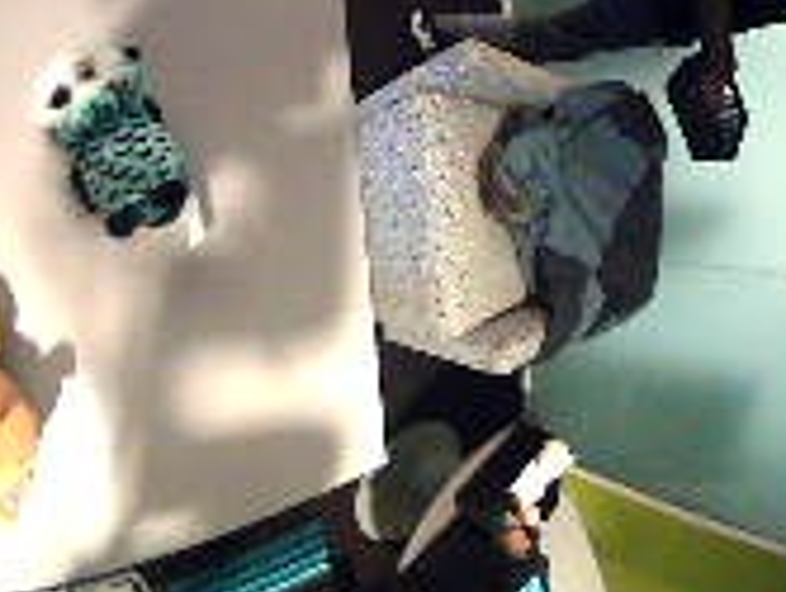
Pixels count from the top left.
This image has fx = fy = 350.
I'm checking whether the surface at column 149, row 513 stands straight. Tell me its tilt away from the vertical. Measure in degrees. 90
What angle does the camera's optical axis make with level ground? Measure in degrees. 52
